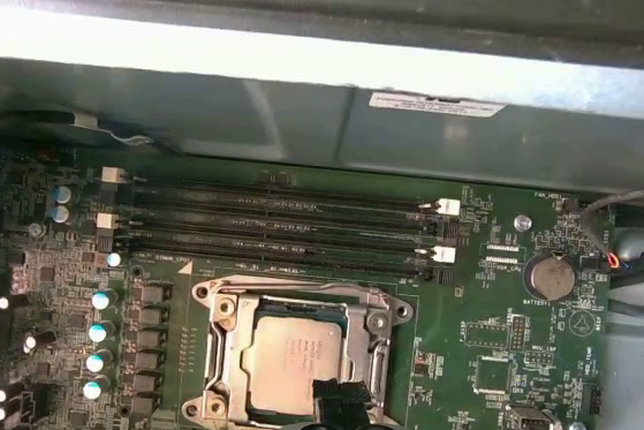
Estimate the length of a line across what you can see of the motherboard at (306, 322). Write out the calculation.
Real size: about 28.4 cm
Endpoints: (10, 322), (604, 322)
Size in pixels = 604 - 10 = 594 px
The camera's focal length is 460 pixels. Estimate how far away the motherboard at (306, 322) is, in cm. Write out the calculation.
Distance from the camera = focal length * real size / size in pixels = 460 * 28.4 / 594 = 22.0 cm
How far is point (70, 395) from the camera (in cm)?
21.7
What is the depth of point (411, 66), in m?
0.066
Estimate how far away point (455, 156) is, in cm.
16.8
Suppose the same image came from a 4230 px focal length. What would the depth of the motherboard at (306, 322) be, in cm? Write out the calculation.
Distance from the camera = focal length * real size / size in pixels = 4230 * 28.4 / 594 = 202.2 cm
